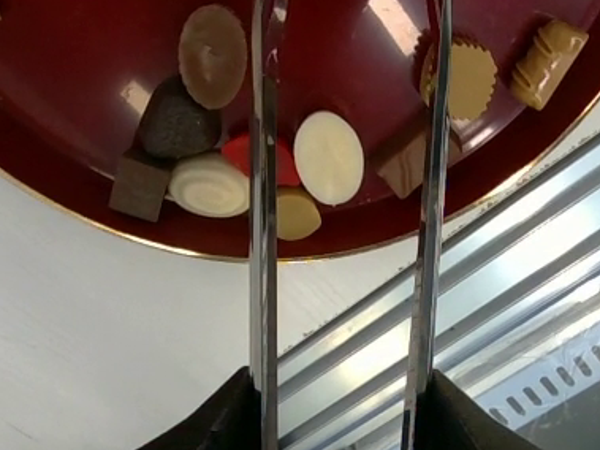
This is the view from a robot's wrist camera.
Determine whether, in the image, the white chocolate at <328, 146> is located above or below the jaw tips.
The white chocolate at <328, 146> appears above the jaw tips in the image.
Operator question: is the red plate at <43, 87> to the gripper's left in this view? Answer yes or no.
yes
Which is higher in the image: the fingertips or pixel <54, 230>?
In the image, pixel <54, 230> appears higher than the fingertips.
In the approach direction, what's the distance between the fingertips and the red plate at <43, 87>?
Roughly 0.142 m ahead of the tips.
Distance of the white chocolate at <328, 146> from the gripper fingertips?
My estimate: 0.128 m.
